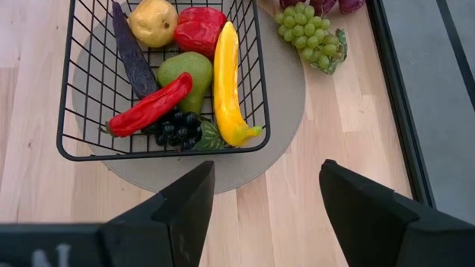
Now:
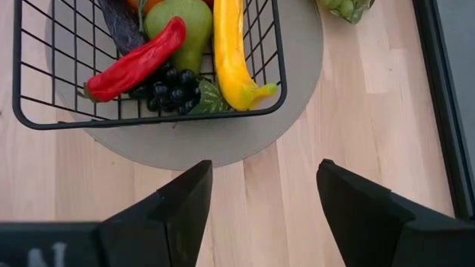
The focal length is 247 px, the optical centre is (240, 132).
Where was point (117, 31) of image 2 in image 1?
[135, 80]
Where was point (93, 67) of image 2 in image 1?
[113, 108]
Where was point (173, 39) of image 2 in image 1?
[181, 90]
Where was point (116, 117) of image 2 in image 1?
[128, 150]
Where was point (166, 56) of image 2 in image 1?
[175, 102]
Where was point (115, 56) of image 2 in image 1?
[130, 98]
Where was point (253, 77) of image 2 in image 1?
[245, 119]
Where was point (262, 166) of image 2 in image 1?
[252, 194]
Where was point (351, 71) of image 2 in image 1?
[329, 113]
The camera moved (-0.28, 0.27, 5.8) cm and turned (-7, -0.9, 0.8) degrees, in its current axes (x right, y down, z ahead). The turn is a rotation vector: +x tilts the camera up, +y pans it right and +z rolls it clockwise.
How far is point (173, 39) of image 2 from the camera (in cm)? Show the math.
In image 1: (181, 90)
Lens distortion: small
Without the rotation = (181, 90) rotated by (7, 0.9, -0.8) degrees = (183, 59)
Shift in y = 59 - 39 = 20 px
Pixels from centre = 59 - 132 = -73 px
Depth = (focal length · move down - pixels from centre · move ahead) / shift = (247 · 0.27 - (-73) · 5.8) / 20 = (66.69 - (-423.4)) / 20 = 490.09 / 20 = 24.5 cm
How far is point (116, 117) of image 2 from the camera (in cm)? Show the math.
In image 1: (128, 150)
Lens distortion: small
Without the rotation = (128, 150) rotated by (7, 0.9, -0.8) degrees = (133, 121)
Shift in x = 133 - 116 = 17 px
Pixels from centre = 133 - 240 = -107 px
Depth = (focal length · move right - pixels from centre · move ahead) / shift = (247 · (-0.28) - (-107) · 5.8) / 17 = (-69.16 - (-620.6)) / 17 = 551.44 / 17 = 32.4 cm
